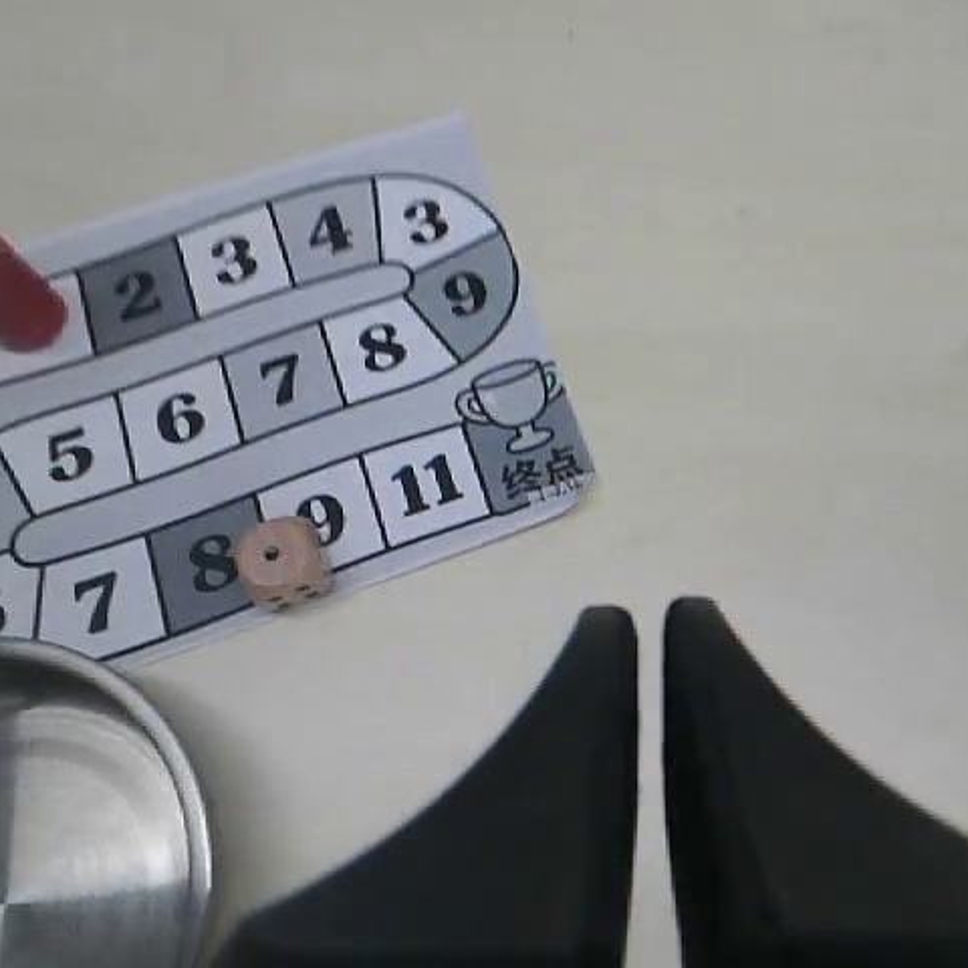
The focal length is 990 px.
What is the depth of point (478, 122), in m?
0.50
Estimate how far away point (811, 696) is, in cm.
40.3
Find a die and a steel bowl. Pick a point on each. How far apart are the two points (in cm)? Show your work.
Die: pixel (281, 563), depth ≈ 39.0 cm
Steel bowl: pixel (89, 848), depth ≈ 38.0 cm
Offset in the image plane ≈ 12.6 cm
Depth offset = 39.0 - 38.0 = 1.0 cm
Straight-line distance = sqrt(offset in the image plane^2 + depth offset^2) = sqrt(12.6^2 + 1.0^2) = 12.6 cm
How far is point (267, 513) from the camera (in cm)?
42.9
